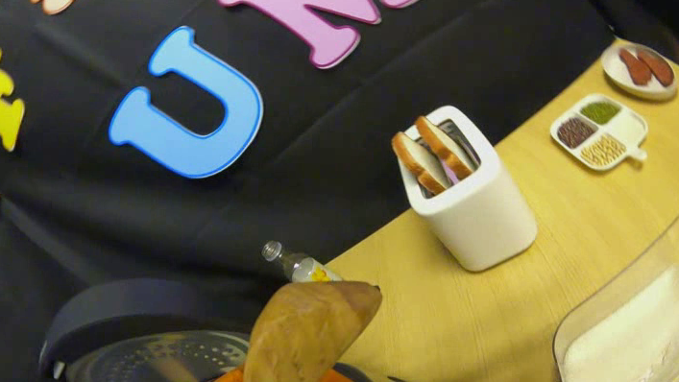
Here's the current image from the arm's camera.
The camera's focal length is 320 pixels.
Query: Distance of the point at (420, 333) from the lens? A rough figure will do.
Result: Somewhere near 16 in.
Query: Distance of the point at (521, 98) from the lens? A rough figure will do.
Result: Somewhere near 24 in.
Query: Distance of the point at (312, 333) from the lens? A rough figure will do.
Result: Somewhere near 3 in.
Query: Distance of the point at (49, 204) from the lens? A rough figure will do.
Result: Somewhere near 22 in.
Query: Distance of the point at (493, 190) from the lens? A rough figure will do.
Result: Somewhere near 12 in.
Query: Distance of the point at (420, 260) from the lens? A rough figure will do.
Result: Somewhere near 20 in.
